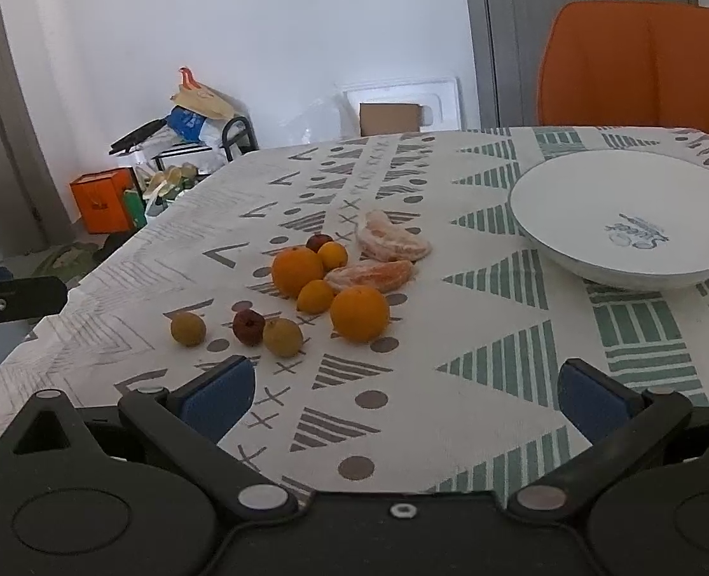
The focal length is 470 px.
- Say the depth of the spot at pixel <303, 82>.
- Relative to the camera, the spot at pixel <303, 82> sits at a depth of 1.83 meters.
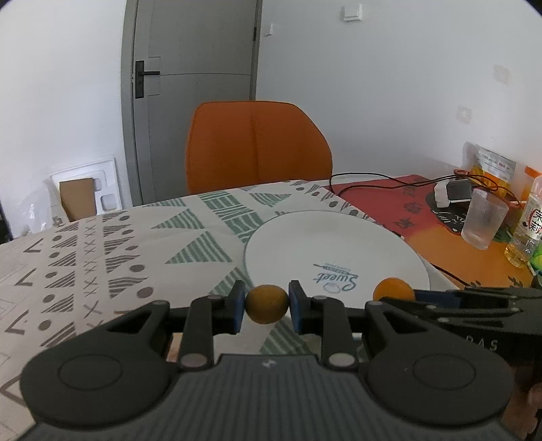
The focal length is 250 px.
- Say the depth of the spot at pixel <165, 278>.
- Relative to the camera, the spot at pixel <165, 278> sits at a depth of 0.26 meters.
